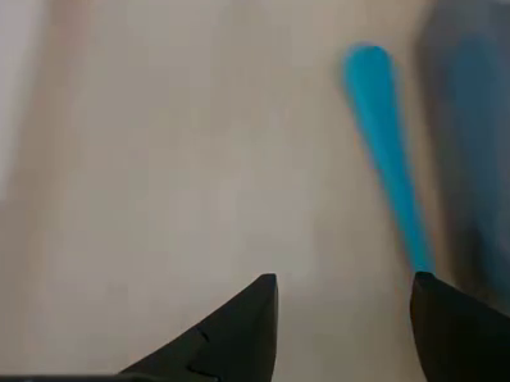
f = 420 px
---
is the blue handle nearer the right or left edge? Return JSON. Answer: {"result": "right"}
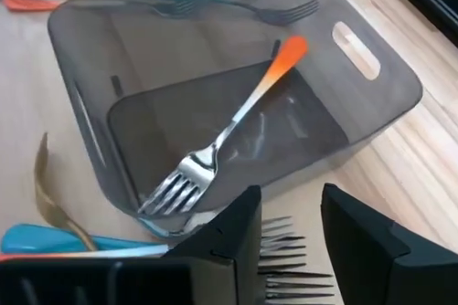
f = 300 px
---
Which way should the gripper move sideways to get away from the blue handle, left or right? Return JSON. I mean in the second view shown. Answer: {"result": "right"}
